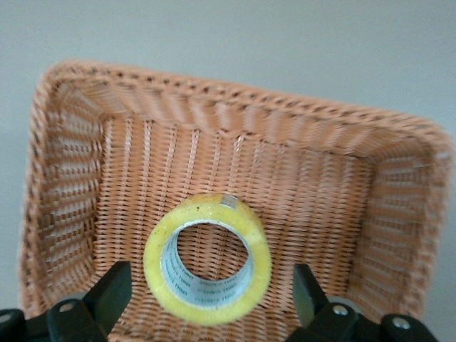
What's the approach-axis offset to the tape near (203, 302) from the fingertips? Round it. 8 centimetres
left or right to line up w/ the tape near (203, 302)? left
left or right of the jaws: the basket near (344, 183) right
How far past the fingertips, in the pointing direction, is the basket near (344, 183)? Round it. 12 centimetres
